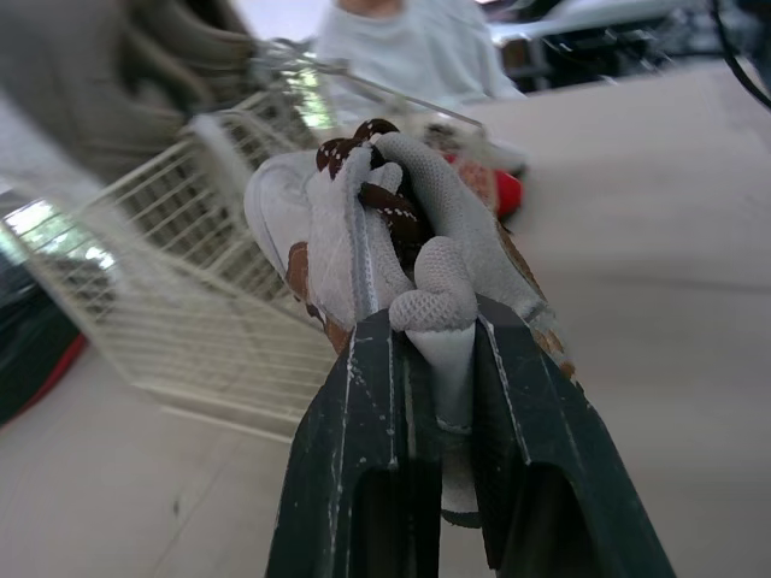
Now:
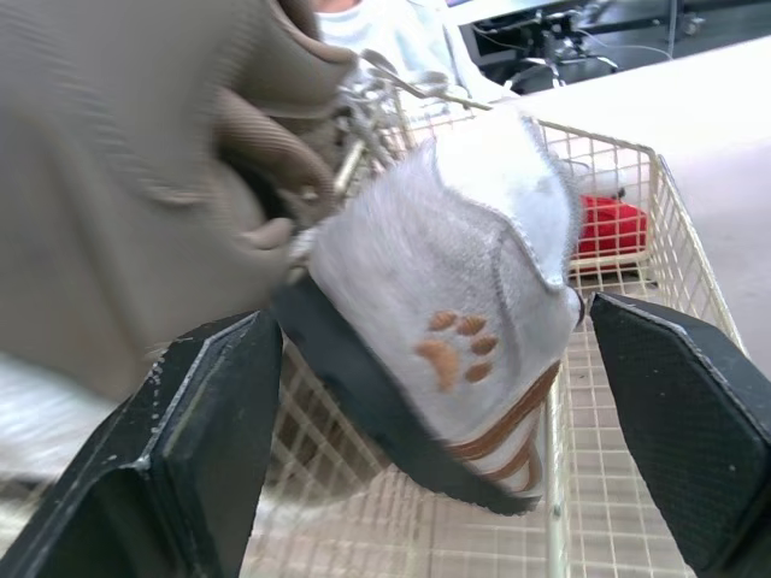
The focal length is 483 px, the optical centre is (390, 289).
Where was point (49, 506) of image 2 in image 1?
on the gripper
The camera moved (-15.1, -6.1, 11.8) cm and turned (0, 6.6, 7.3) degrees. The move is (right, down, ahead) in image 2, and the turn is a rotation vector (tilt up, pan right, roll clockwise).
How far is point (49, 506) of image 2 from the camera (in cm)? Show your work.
In image 1: it moves with the camera, so can't triangulate
Estimated depth ≈ 5.3 cm
